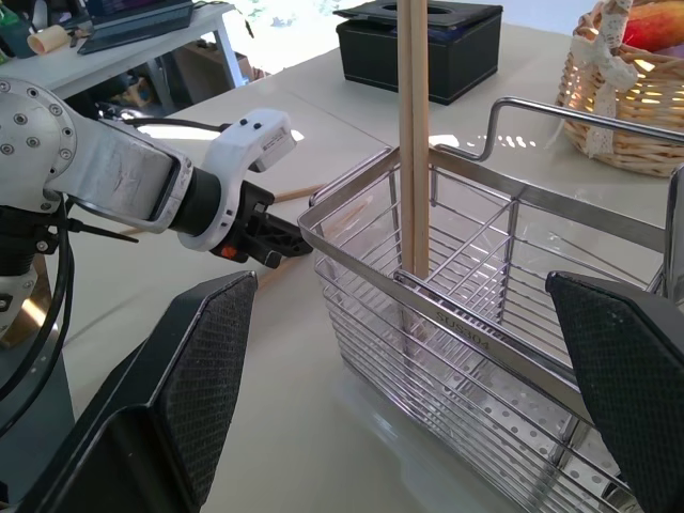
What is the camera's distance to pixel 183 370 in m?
0.063

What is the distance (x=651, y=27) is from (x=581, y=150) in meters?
0.147

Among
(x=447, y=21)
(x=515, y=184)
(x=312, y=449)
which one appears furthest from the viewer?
(x=447, y=21)

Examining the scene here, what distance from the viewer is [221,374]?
0.078 metres

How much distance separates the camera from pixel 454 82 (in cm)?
54.8

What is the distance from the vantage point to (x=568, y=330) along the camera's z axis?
94 millimetres

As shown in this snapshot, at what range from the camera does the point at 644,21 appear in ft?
1.424

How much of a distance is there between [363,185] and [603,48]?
0.294m

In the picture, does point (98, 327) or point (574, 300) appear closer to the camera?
point (574, 300)

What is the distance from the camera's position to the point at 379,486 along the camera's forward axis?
0.240 metres

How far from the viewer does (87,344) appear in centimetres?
34.9

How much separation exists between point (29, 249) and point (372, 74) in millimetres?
506

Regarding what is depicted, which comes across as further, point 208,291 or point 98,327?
point 98,327

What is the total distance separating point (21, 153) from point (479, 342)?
238 mm

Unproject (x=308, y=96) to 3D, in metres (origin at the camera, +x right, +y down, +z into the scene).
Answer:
(-0.045, -0.245, 0.648)

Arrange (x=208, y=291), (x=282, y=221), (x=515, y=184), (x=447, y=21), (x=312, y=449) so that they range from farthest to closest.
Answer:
(x=447, y=21), (x=282, y=221), (x=312, y=449), (x=515, y=184), (x=208, y=291)

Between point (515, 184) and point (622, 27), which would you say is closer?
point (515, 184)

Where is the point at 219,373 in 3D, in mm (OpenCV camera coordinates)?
(-21, 21, 76)

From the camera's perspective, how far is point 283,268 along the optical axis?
37.5cm

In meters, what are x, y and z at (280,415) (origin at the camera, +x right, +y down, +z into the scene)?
(-0.038, 0.105, 0.279)

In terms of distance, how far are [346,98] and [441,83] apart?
14.4 cm

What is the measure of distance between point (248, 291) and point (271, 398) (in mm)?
214

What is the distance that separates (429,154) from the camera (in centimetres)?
22.0
